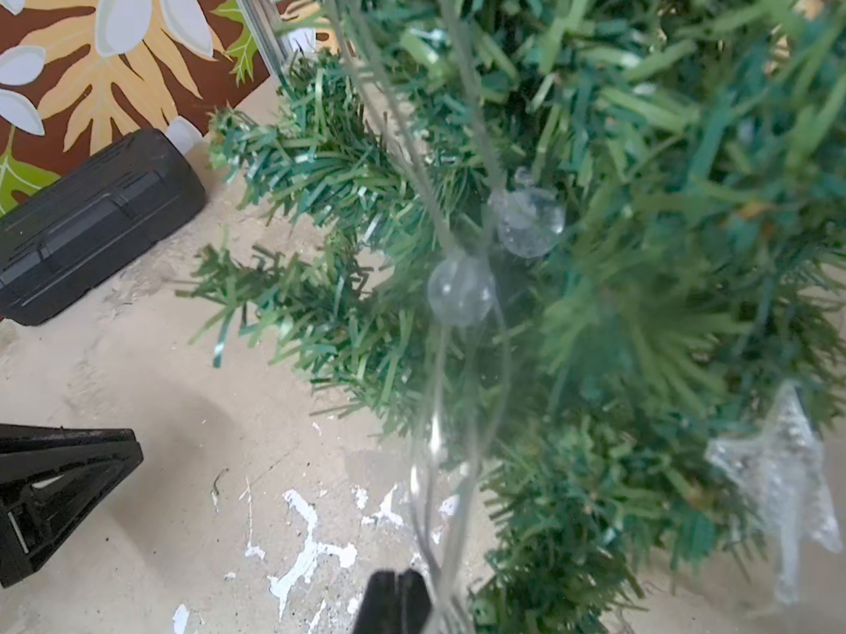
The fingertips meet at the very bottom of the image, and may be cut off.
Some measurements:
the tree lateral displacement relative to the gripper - right: 2.1 in
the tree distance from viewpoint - 2.9 in
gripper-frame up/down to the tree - up: 3.2 in
